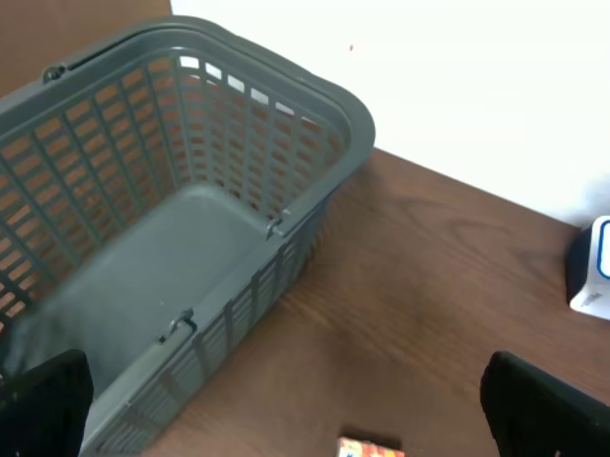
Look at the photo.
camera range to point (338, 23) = 62 cm
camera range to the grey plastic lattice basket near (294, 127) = 45 cm
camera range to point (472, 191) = 72 cm
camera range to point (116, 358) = 49 cm
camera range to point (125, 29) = 43 cm
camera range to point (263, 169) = 53 cm
